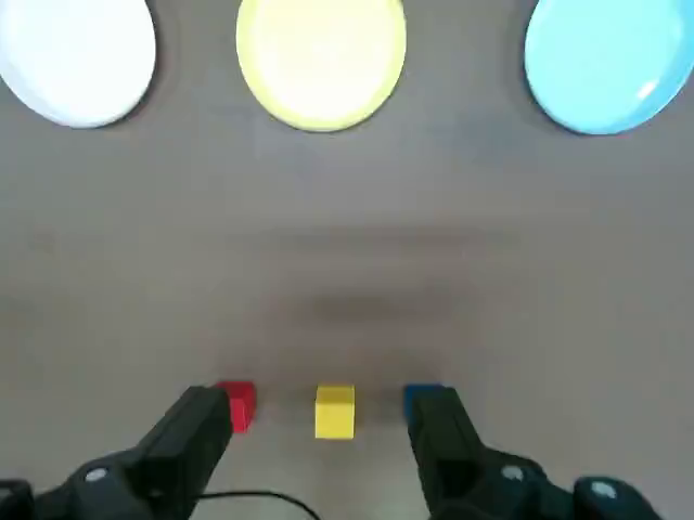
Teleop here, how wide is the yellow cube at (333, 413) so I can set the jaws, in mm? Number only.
50
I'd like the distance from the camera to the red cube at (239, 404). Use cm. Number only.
52.0
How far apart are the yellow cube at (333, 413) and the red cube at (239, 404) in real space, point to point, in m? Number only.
0.118
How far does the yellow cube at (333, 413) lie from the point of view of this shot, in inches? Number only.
20.6
